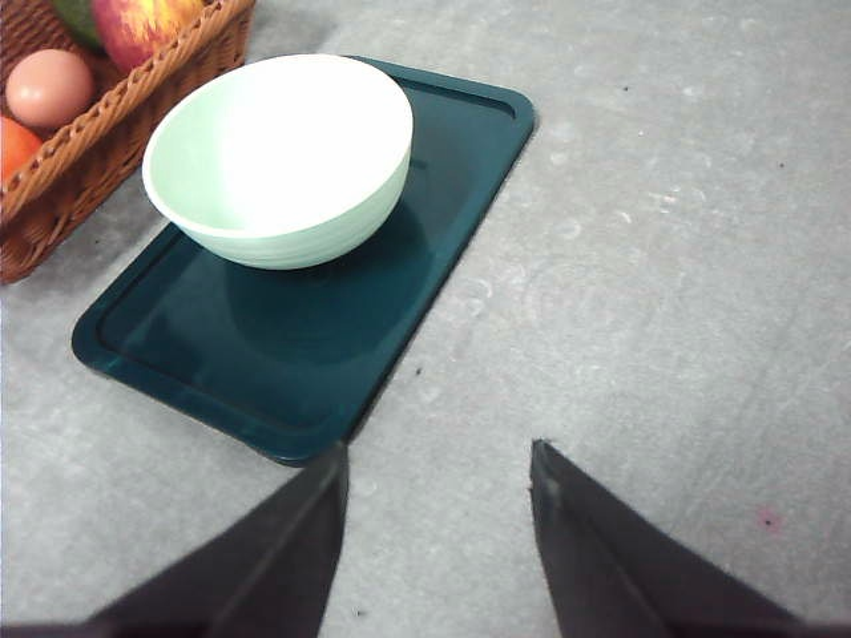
- How wide is the bowl located at (275,165), so I know how far to open the claw, in millimeters?
- ~129 mm.
- Which is further off, the tray located at (279,358) or the bowl located at (275,165)?
- The bowl.
